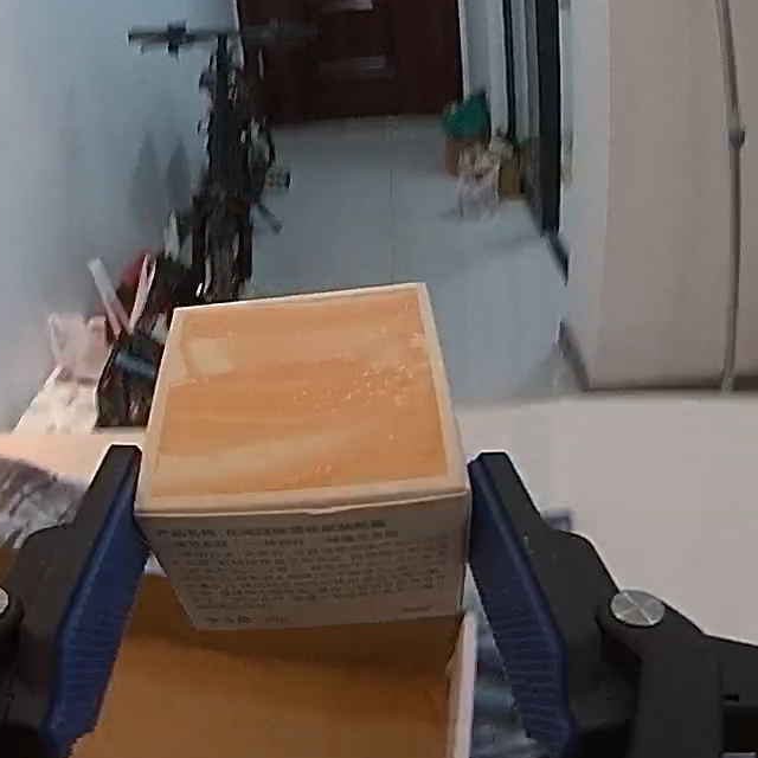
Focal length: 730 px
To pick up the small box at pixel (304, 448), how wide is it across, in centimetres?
4.8cm
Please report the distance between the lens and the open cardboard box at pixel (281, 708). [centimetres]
23.9cm
